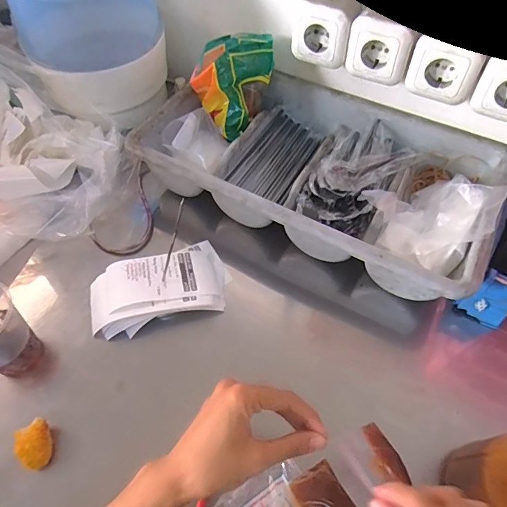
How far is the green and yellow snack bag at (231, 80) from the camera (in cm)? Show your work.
Edge pixels: (270, 34), (221, 134)
Real size ≈ 17.4 cm
Size in the image = sqrt((270 - 221)^2 + (134 - 34)^2) = 111 px
Focal length ≈ 400 px
Depth = focal length * real size / size in the image = 400 * 17.4 / 111 = 62.7 cm
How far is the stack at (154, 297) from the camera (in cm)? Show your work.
Edge pixels: (90, 308), (229, 275)
Real size ≈ 18.9 cm
Size in the image = sqrt((229 - 90)^2 + (308 - 275)^2) = 143 px
Depth = focal length * real size / size in the image = 400 * 18.9 / 143 = 52.9 cm
